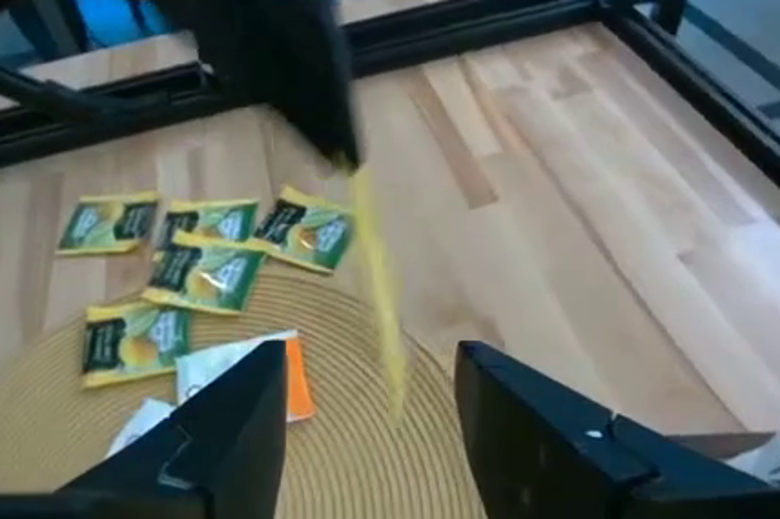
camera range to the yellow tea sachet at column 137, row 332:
40.3 cm
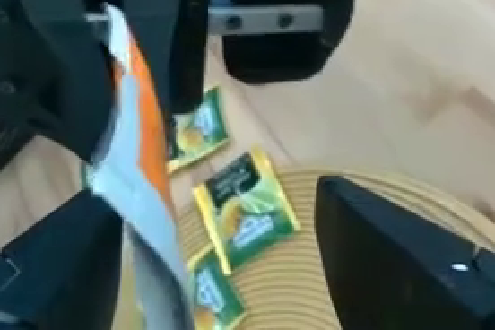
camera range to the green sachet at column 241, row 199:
42.6 cm
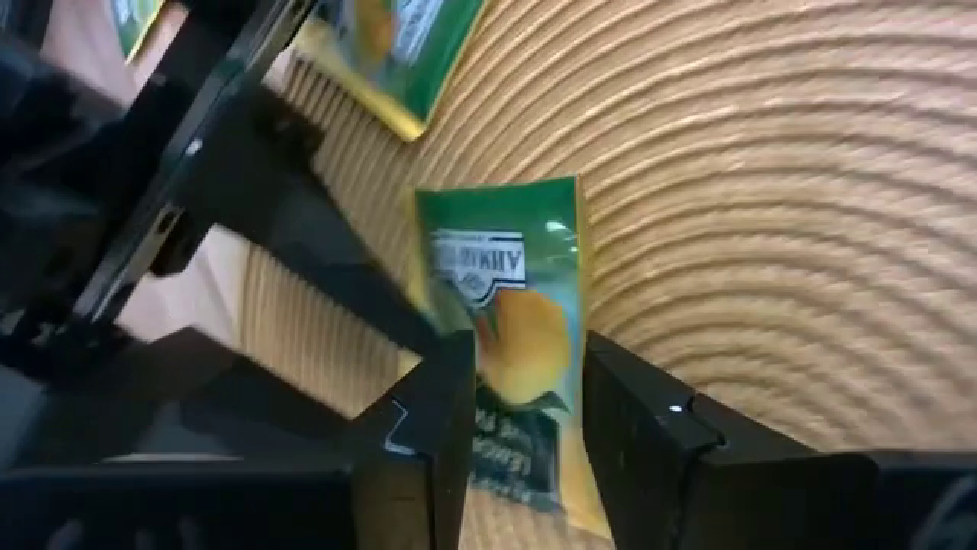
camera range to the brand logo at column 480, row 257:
11.1 cm
